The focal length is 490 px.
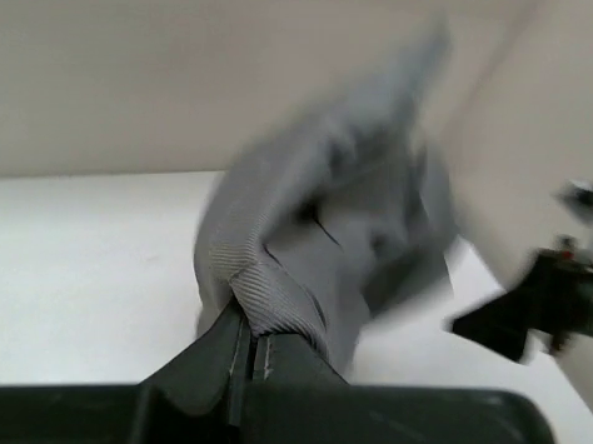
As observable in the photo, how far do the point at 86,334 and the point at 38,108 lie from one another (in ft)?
0.972

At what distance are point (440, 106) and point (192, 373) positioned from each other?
0.951 meters

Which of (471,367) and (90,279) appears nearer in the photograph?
(90,279)

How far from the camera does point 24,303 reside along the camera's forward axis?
565 mm

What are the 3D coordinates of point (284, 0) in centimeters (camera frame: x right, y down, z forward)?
(-1.6, -28.6, 64.8)

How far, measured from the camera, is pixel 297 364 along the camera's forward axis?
8.7cm

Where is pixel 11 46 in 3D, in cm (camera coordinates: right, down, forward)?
(-32.3, -19.9, 55.2)

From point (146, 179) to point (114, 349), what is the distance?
30.0 cm

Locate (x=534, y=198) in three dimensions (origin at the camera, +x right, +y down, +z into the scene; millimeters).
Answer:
(413, -41, 863)

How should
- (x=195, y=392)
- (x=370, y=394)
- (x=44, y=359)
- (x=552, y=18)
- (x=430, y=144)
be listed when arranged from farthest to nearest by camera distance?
(x=430, y=144) > (x=552, y=18) > (x=44, y=359) > (x=195, y=392) > (x=370, y=394)

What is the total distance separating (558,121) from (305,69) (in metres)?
0.427

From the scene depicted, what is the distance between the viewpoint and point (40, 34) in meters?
0.554

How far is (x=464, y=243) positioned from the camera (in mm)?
944

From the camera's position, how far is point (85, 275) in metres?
0.619

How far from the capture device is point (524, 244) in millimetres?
885

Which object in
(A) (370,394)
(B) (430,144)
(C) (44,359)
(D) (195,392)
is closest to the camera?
(A) (370,394)

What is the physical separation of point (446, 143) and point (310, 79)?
15.34 inches

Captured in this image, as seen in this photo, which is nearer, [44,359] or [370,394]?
[370,394]

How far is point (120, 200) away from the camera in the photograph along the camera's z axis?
2.374ft

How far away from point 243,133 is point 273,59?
5.33 inches

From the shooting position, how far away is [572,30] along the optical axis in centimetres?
79.9

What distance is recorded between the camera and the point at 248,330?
10.7 cm
